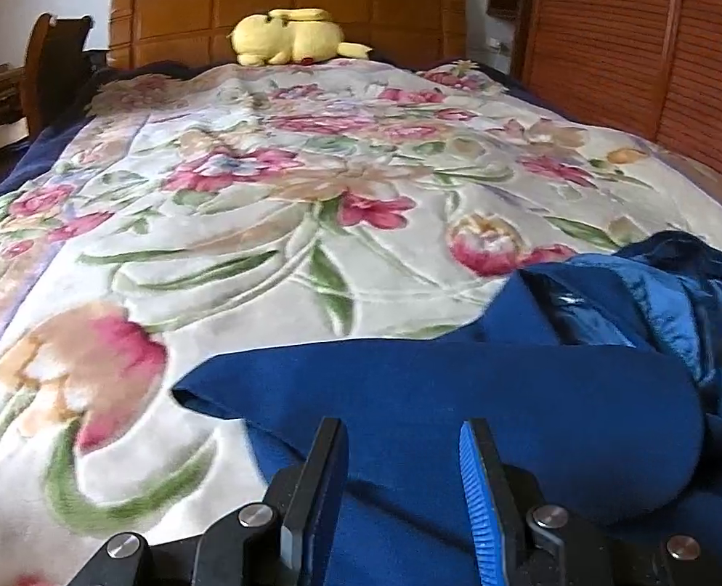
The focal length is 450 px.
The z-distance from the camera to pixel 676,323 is 27.4 centimeters.
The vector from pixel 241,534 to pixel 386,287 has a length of 29.8 centimeters.
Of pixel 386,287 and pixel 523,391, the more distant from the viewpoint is pixel 386,287.
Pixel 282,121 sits 86.5 centimeters from the camera.
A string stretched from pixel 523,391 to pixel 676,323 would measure 17.4 centimeters.
